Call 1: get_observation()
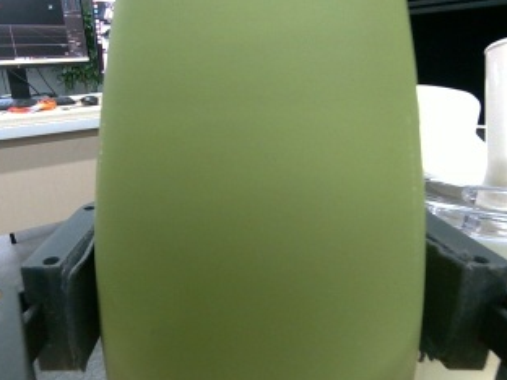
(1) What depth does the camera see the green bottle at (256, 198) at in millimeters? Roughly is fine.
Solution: 57
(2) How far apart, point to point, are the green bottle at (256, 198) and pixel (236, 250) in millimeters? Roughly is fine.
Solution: 9
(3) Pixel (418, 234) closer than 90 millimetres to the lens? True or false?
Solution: true
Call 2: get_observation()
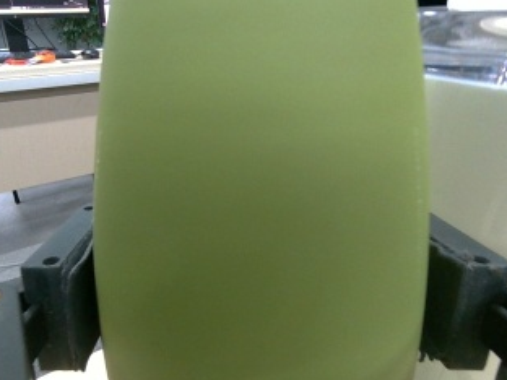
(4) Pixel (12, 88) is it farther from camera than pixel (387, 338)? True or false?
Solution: true
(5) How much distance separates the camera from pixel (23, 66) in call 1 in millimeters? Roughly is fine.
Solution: 1403
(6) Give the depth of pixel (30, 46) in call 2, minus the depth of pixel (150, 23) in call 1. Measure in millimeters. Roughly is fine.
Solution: 1403
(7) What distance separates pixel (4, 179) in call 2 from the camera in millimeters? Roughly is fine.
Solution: 1166
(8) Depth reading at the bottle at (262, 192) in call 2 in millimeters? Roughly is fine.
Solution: 58
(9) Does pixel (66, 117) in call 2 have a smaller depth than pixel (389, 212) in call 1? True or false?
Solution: false
